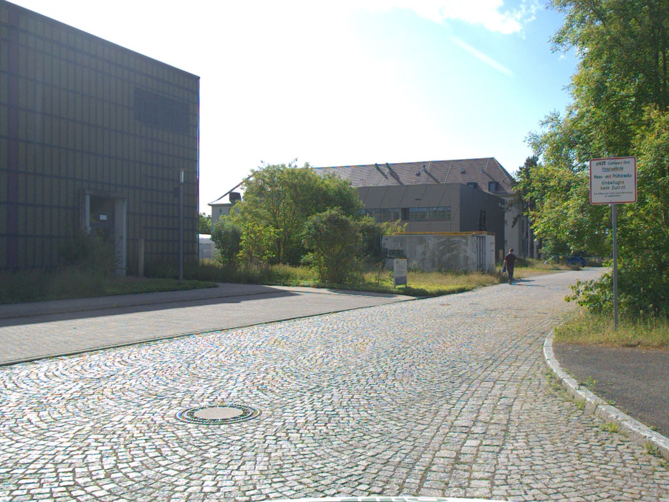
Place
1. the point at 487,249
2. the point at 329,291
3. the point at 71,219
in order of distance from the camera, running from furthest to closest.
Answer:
the point at 487,249 > the point at 71,219 > the point at 329,291

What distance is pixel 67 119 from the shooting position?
28674 millimetres

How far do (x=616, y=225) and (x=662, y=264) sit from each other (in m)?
1.77

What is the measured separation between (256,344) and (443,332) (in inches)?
146

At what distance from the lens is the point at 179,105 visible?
35.2 m

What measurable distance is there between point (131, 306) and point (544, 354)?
37.1 feet

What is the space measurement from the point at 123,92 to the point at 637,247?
24863 mm

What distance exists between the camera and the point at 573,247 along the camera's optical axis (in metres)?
14.7

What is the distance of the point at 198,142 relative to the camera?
36.8 m

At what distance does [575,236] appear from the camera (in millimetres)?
13796

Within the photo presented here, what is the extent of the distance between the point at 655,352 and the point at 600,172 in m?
3.18

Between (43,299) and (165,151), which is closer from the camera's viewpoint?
(43,299)

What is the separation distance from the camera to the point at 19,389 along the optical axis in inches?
294

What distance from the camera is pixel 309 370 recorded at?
8.62 m

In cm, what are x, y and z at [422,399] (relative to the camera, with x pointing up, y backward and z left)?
(-147, -700, -92)

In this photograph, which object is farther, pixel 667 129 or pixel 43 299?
pixel 43 299

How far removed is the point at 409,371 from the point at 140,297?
45.1 feet

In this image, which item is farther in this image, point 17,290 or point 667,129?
point 17,290

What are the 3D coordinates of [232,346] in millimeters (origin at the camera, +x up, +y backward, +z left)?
(-1463, -10916, 1633)

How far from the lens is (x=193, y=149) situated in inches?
1430

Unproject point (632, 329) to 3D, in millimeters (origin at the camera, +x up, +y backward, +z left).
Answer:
(-1213, -10772, -4826)

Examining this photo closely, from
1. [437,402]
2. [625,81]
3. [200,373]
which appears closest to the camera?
[437,402]

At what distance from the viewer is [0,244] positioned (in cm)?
2580
